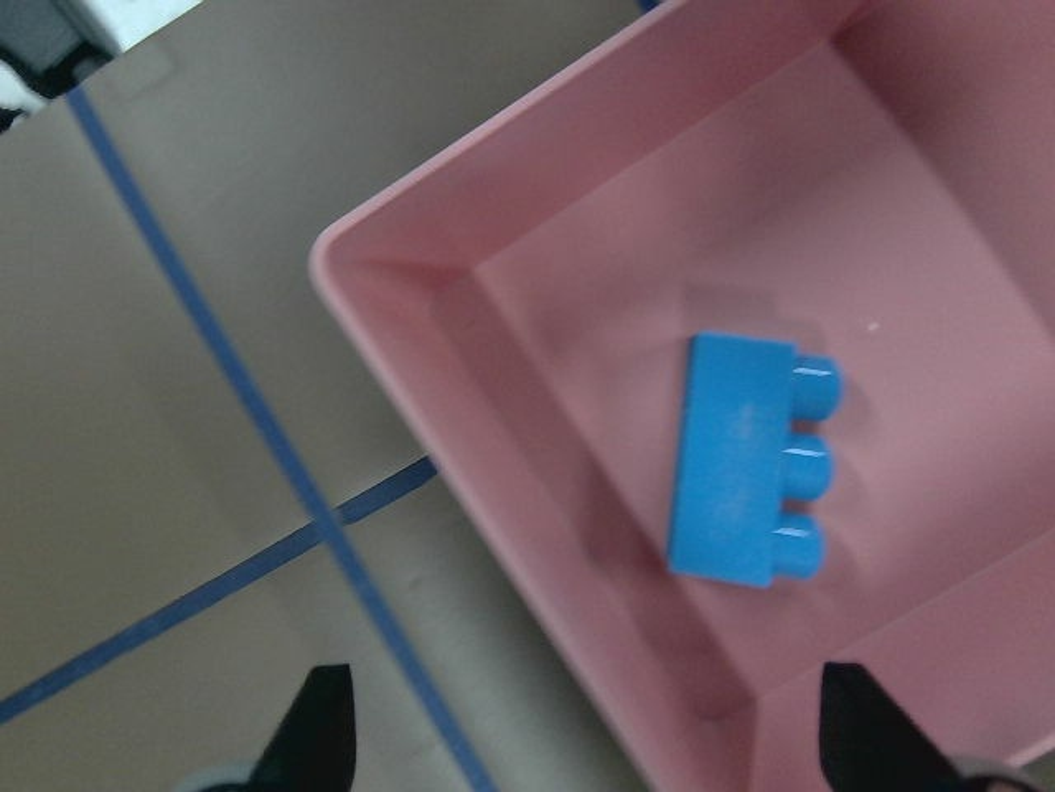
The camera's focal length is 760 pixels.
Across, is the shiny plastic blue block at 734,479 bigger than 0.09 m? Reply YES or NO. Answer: NO
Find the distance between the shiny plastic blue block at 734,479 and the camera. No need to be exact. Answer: 29 cm
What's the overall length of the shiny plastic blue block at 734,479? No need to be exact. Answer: 9 cm
